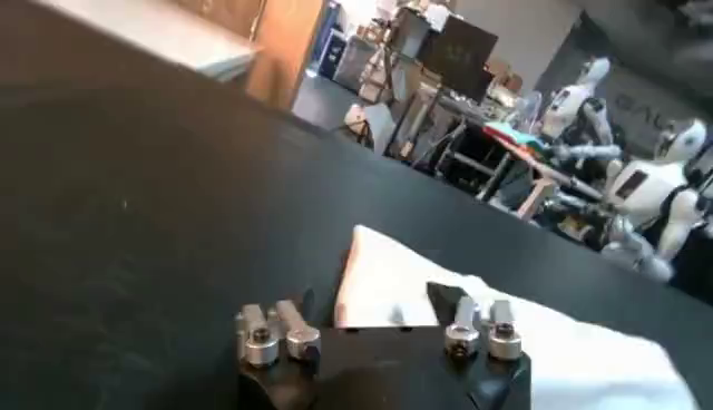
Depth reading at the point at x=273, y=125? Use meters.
0.504 m.
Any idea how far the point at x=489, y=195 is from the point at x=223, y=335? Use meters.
2.523 m.
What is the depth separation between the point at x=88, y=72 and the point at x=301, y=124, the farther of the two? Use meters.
0.172 m.
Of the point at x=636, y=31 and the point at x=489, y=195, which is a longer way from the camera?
The point at x=636, y=31.
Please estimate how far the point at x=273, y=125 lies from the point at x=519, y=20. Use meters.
7.935 m.
